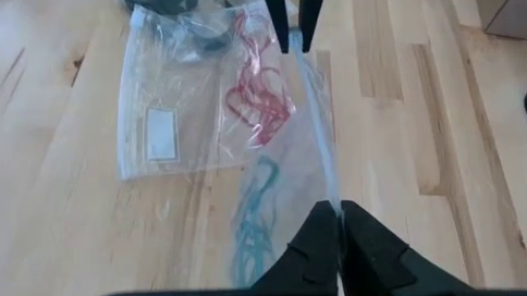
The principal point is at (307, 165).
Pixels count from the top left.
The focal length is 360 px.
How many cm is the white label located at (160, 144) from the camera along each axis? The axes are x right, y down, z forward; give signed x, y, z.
(-12.0, -1.6, 29.1)

